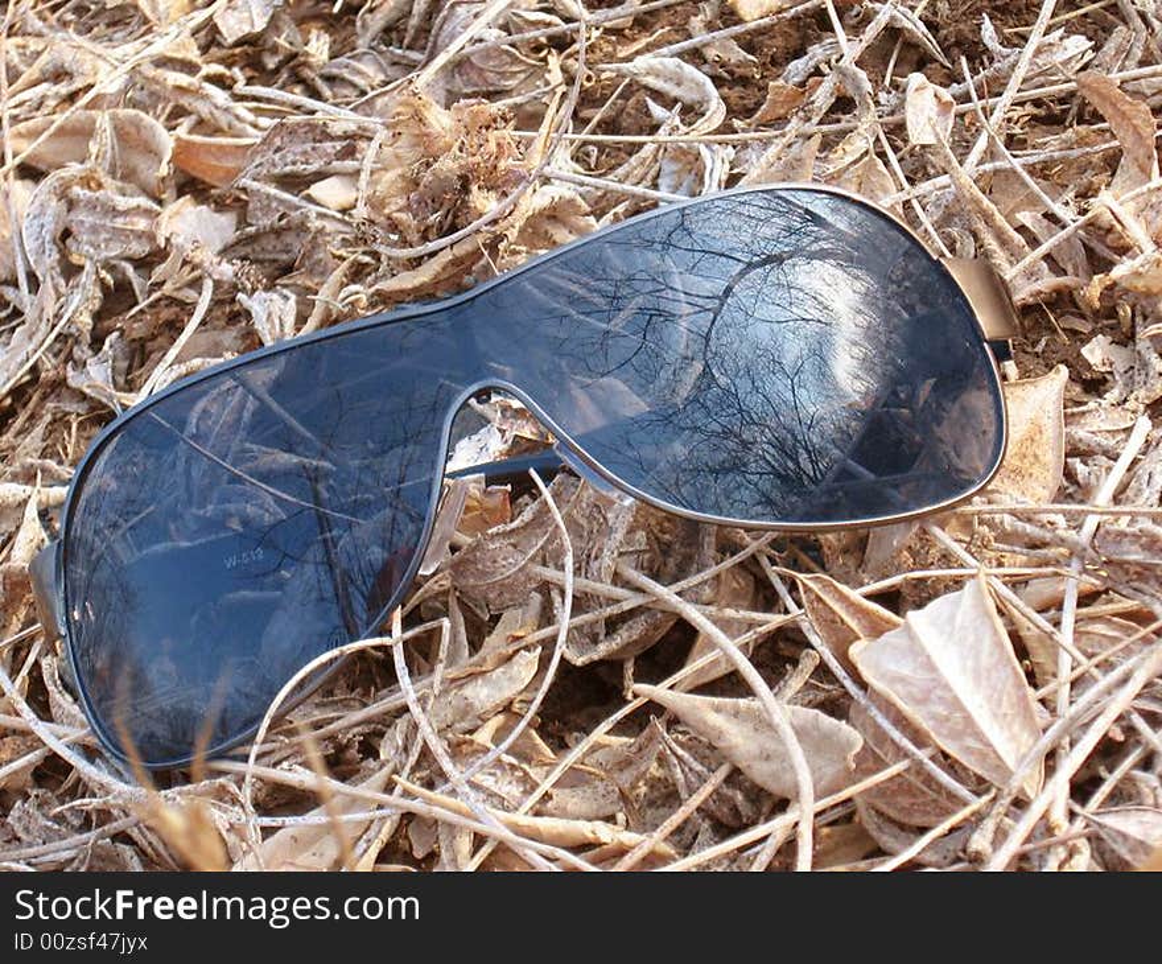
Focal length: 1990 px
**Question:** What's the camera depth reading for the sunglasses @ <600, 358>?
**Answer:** ~28.8 centimetres

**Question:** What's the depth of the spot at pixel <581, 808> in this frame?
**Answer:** ~26.5 centimetres

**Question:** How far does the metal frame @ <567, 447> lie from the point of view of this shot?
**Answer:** ~28.6 centimetres

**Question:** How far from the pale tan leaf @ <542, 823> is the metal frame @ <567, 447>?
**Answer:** ~5.7 centimetres

